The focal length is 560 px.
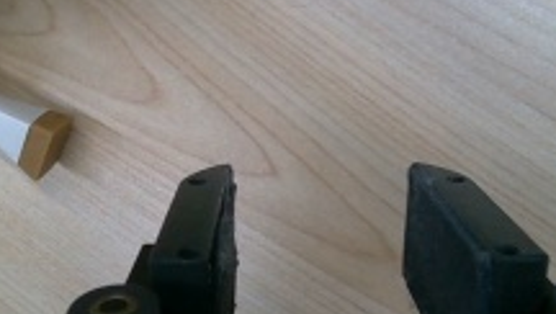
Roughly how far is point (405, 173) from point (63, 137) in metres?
0.094

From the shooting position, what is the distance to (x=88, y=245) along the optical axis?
0.532 feet

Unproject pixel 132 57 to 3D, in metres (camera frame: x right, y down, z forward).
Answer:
(-0.041, -0.028, 0.160)

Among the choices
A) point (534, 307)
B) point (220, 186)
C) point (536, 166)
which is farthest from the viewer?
point (536, 166)

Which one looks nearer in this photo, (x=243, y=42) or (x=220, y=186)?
(x=220, y=186)

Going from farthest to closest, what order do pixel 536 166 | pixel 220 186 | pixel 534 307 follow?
pixel 536 166, pixel 220 186, pixel 534 307

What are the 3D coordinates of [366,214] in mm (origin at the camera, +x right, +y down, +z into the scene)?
(24, 16, 155)

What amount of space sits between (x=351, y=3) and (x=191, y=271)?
0.104m

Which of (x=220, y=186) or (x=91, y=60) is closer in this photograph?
(x=220, y=186)

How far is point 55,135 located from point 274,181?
5.9cm

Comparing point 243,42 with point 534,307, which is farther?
point 243,42

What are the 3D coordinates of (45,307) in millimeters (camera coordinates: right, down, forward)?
(-69, 45, 164)

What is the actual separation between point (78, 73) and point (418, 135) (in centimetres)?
9.8

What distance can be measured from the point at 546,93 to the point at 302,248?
0.255ft

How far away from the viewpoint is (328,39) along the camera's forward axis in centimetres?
15.4

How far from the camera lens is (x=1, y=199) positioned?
16.4 cm

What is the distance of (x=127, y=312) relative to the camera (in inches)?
2.71

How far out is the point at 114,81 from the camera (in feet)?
0.525

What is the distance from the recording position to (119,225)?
16.1cm

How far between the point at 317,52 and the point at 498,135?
5.3cm

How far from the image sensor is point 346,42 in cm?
15.4

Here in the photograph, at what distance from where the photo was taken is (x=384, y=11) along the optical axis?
153mm

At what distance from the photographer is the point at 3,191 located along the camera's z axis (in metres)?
0.164
